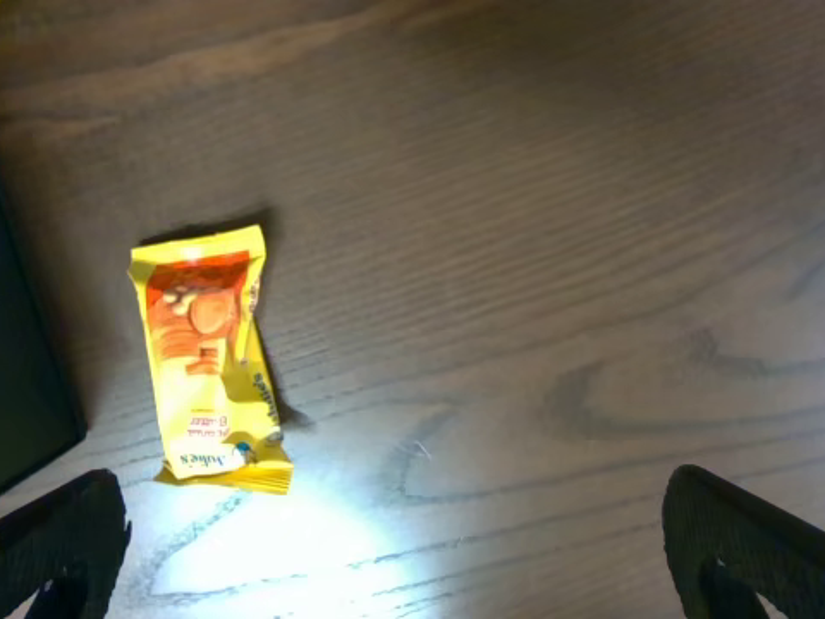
<question>how far is the yellow snack packet at (196, 274) in front of gripper along the direction its pointing
I need it in meters.</question>
<answer>0.160</answer>
<question>Q: lateral offset of the yellow snack packet at (196, 274) from the end effector's fingertips. I need it in meters. Use signs: + is right.</question>
<answer>-0.085</answer>
